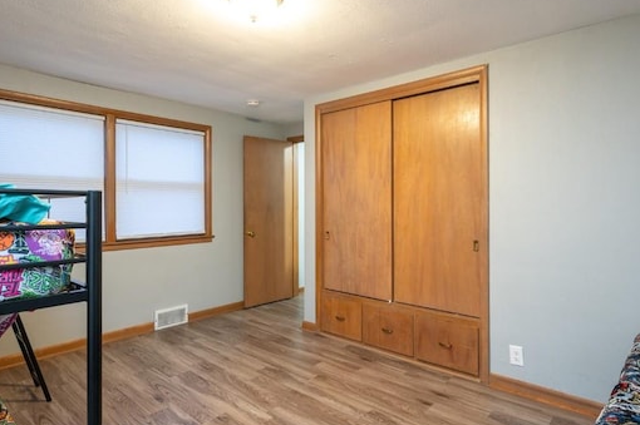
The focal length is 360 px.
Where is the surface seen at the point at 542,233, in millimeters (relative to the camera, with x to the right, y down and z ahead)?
(1431, 136, 2260)

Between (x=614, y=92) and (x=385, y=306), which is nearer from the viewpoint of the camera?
(x=614, y=92)

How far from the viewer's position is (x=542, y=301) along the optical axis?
2.27 meters

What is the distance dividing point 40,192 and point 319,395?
197 cm

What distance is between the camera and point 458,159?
2.63 metres

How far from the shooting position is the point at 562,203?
2.17 metres

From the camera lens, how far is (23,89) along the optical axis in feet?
9.72

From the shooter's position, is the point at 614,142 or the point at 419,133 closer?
the point at 614,142

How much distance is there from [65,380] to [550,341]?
3.29 meters

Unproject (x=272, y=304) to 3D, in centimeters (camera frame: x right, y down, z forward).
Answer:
(-59, 117, 469)

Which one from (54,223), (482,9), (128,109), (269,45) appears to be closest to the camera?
(54,223)

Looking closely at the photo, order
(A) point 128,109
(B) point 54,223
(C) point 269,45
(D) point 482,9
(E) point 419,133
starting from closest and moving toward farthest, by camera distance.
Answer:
1. (B) point 54,223
2. (D) point 482,9
3. (C) point 269,45
4. (E) point 419,133
5. (A) point 128,109

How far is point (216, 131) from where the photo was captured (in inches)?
166

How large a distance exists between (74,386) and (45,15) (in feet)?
7.65

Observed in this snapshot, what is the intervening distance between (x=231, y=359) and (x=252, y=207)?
1.98 metres

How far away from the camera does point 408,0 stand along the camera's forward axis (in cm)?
182

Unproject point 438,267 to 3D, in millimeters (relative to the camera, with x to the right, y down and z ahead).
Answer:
(914, 423, 2749)

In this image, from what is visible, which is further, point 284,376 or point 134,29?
point 284,376

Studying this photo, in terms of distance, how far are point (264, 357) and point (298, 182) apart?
2651mm

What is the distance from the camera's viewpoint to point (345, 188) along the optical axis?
3.36 meters

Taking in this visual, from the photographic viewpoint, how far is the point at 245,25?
2116 mm

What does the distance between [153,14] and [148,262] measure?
2424 millimetres

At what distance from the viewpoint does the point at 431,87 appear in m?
2.75
